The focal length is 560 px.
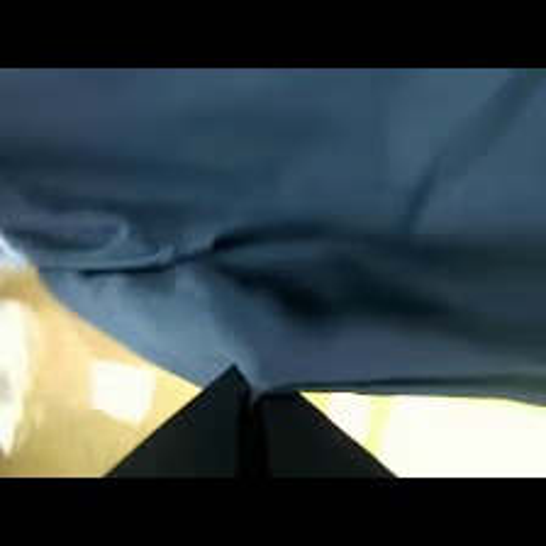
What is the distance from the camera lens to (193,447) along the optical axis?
4.33 inches

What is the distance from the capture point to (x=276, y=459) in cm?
10.6

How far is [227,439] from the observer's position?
0.114 m

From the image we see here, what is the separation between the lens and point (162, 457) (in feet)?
0.346

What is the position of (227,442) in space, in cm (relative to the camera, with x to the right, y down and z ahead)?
(-0.2, 2.8, 11.4)

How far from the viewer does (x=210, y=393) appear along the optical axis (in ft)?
0.454

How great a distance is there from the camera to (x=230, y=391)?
0.140 metres

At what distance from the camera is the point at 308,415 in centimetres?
12.5

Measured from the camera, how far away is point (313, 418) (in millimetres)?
124

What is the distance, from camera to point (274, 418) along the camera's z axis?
0.125 metres
